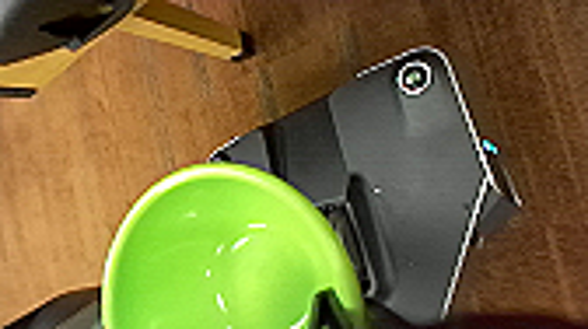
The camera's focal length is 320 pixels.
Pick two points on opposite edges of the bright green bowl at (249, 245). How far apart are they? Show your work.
Physical span ≈ 10.5 cm
Opposite edges: (113, 245), (341, 245)
Span in the image = 341 - 113 = 228 px
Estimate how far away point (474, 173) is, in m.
0.487
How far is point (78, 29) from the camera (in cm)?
34.2
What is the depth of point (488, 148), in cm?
50.5
